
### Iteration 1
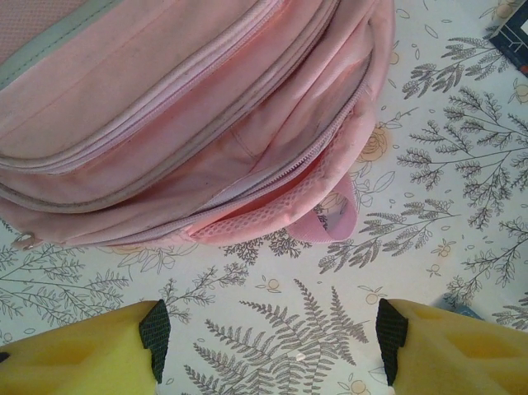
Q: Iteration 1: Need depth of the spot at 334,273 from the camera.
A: 9.3 inches.

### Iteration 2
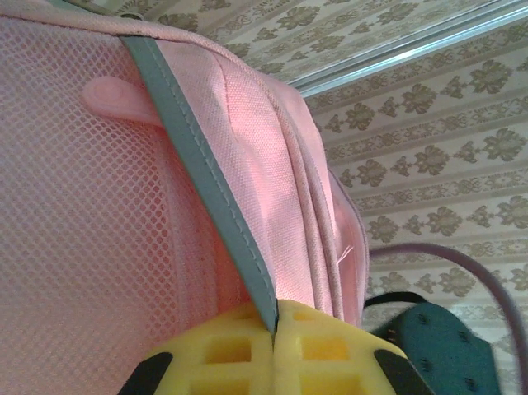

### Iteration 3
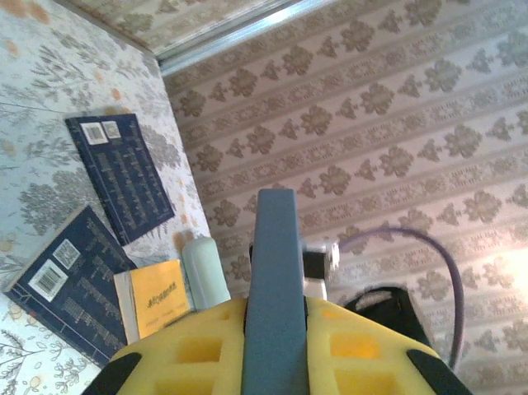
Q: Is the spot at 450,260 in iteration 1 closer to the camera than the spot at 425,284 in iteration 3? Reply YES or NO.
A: YES.
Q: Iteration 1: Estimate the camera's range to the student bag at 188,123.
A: 6.8 inches.

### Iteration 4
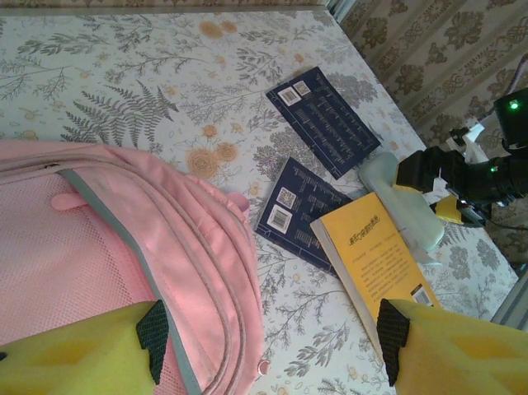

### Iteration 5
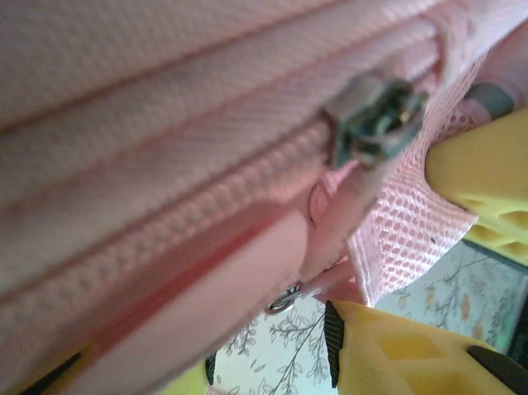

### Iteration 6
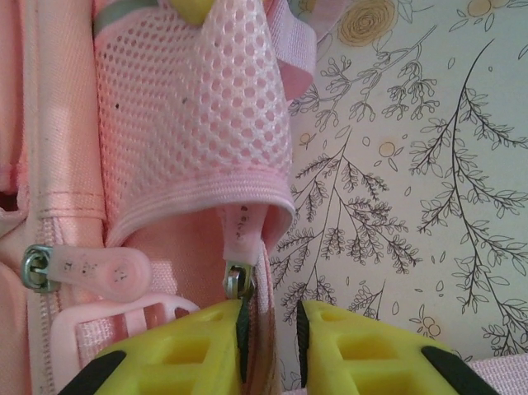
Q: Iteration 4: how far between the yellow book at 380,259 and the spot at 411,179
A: 4.8 inches.
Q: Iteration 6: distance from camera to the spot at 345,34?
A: 8.7 inches.
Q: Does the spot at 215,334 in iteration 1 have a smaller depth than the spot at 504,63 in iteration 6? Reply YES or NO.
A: NO.
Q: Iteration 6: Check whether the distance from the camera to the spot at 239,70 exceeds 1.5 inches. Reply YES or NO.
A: YES.
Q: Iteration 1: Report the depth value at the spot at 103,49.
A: 6.6 inches.
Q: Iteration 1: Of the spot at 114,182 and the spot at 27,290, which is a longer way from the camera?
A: The spot at 27,290.
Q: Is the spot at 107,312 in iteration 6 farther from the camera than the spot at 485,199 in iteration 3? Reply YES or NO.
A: NO.
